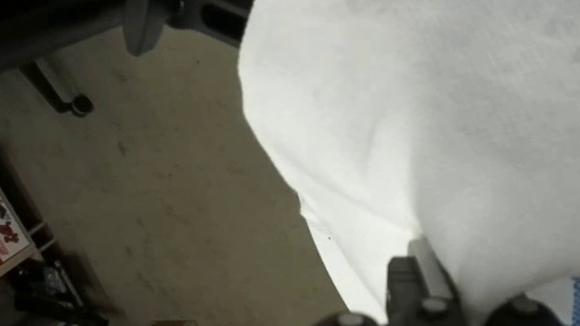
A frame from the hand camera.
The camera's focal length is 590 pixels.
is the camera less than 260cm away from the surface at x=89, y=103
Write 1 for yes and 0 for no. 1
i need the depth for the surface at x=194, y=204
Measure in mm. 1972mm
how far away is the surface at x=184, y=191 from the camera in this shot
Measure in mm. 1965mm
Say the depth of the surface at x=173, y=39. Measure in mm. 1665mm
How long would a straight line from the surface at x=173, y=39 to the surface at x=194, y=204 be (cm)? 56.5cm
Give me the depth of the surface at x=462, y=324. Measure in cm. 11.9cm
